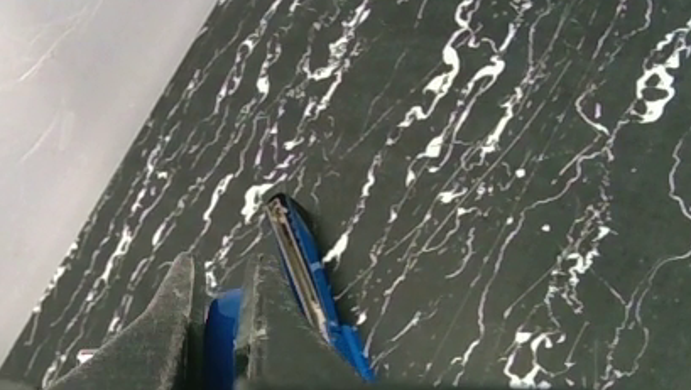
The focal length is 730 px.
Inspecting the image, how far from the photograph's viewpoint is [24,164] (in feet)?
2.684

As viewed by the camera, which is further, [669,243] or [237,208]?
[237,208]

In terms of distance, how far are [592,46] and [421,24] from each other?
0.164m

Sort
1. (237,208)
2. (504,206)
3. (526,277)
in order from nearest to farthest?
(526,277), (504,206), (237,208)

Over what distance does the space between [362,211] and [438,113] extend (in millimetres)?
99

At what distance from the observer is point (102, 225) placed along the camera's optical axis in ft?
2.695

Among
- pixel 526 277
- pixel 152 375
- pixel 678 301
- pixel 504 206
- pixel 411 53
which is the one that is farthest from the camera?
pixel 411 53

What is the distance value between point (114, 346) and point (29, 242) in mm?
829

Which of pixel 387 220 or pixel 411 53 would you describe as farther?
pixel 411 53

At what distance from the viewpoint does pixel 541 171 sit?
515 millimetres

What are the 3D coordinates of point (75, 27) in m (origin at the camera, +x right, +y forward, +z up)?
(-0.315, 0.820, 0.194)

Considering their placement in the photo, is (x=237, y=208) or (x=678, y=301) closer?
(x=678, y=301)

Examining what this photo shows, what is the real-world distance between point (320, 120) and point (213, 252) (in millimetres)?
158

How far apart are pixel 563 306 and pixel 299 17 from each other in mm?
439

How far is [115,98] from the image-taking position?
87.4cm

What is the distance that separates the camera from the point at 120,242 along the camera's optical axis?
779mm

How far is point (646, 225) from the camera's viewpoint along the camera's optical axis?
45.6cm

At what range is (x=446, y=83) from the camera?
0.605 metres

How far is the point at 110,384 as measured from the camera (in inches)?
3.10

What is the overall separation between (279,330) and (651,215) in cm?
40.5

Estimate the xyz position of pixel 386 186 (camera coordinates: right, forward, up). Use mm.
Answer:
(30, 591, 7)

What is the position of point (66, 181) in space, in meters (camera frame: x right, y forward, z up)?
(-0.338, 0.857, 0.016)

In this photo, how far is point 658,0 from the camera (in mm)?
523
